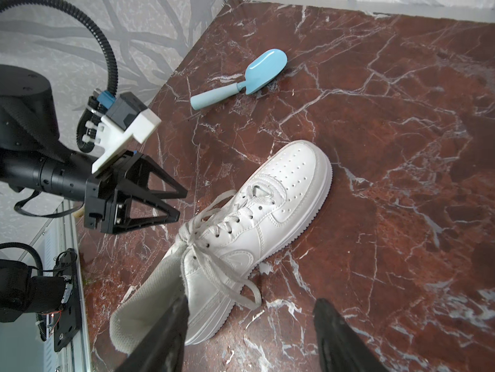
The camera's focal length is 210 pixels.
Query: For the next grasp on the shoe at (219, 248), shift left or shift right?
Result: Should be left.
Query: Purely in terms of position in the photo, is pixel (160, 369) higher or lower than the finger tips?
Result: In the photo, pixel (160, 369) appears lower than the finger tips.
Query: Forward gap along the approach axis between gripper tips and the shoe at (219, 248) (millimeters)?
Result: 98 mm or so.
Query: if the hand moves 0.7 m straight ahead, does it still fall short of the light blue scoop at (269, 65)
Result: no
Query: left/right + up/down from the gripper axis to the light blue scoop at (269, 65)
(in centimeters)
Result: It's 4.2 cm right and 10.2 cm up.
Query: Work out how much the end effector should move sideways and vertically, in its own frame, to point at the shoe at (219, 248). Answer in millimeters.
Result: You'd move 26 mm left and 56 mm down.
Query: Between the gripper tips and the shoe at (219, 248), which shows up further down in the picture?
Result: In the picture, the gripper tips appear further down.
